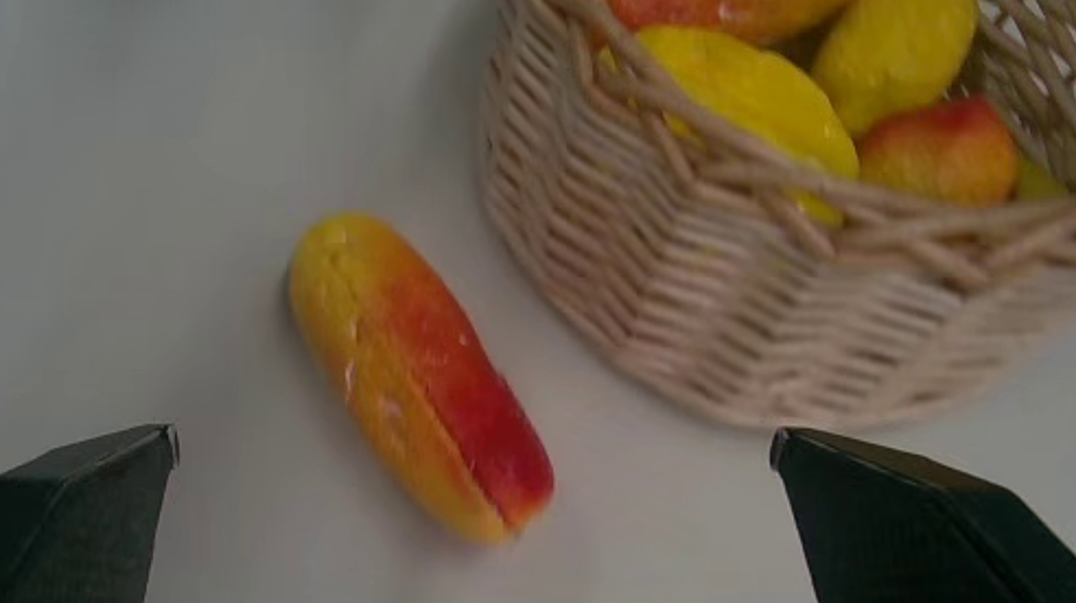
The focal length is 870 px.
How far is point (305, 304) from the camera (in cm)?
24.2
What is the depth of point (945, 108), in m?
0.263
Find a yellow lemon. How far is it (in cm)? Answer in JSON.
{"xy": [895, 49], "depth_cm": 27.0}
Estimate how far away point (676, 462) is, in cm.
25.5
